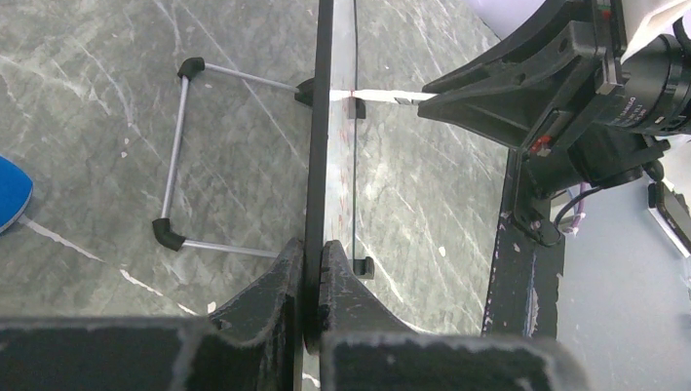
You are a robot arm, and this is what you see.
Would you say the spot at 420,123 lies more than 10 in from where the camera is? yes
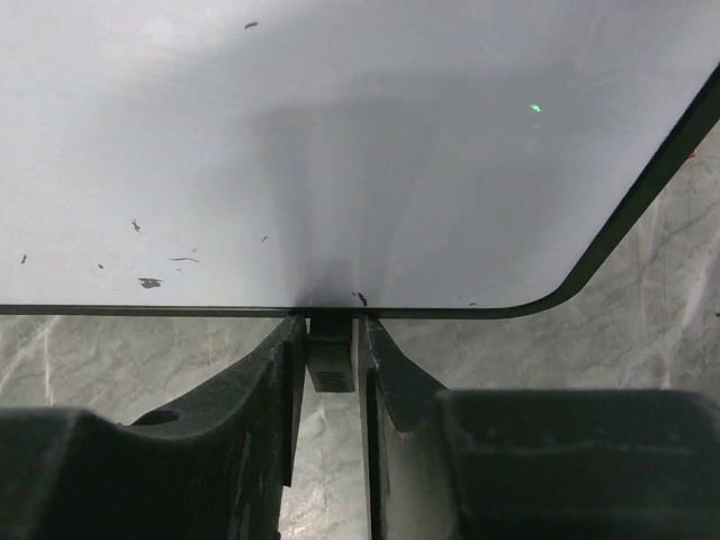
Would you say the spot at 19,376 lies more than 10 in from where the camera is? no
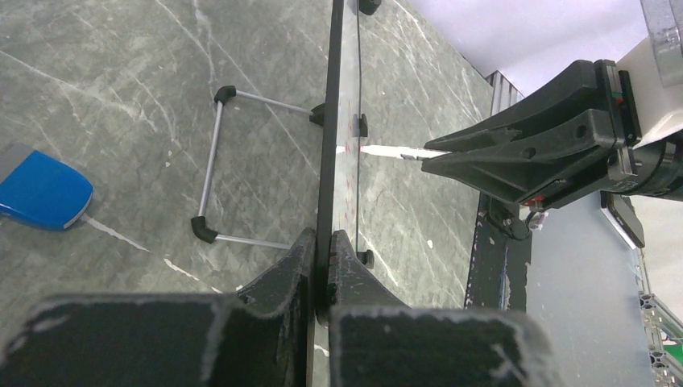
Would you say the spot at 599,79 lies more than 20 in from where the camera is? no
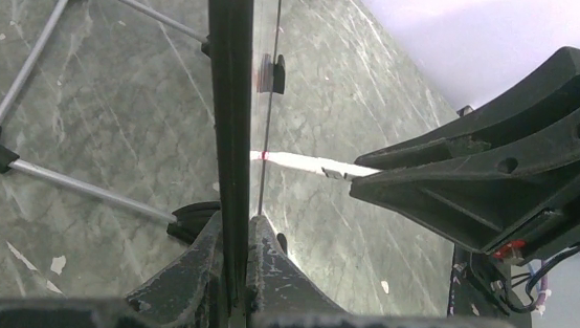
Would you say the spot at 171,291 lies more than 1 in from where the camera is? yes
